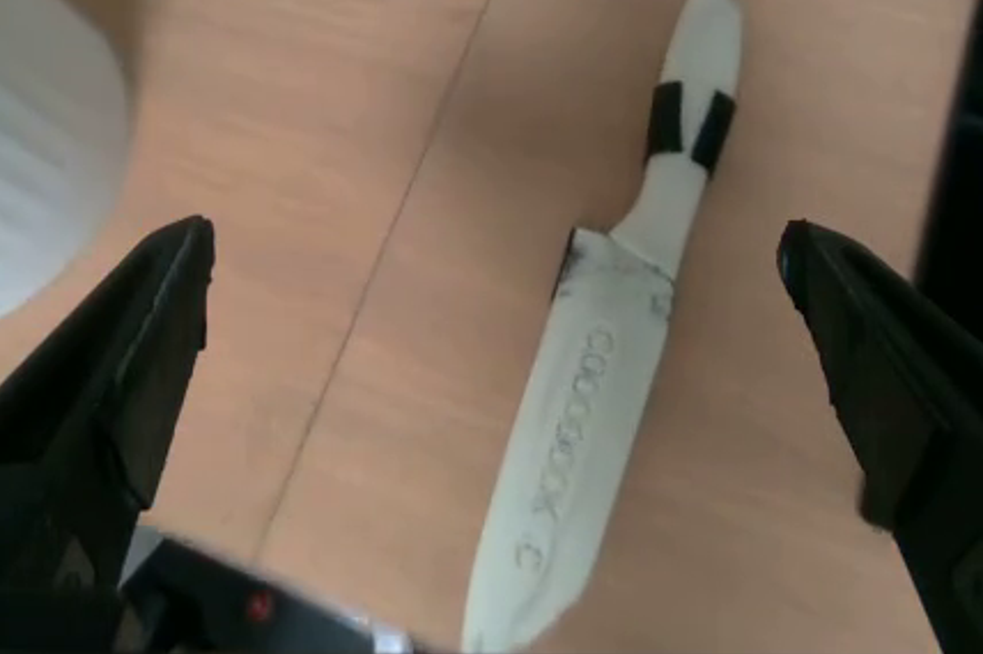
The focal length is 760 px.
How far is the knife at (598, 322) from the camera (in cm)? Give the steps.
Real span ≈ 4.0 cm
Endpoints: (552, 308), (664, 342)
Apparent span = √((664 - 552)² + (342 - 308)²) = 117 px
Depth = focal length · real span / apparent span = 760 · 4.0 / 117 = 26.0 cm
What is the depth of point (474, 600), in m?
0.25
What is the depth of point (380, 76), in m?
0.31
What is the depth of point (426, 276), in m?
0.29
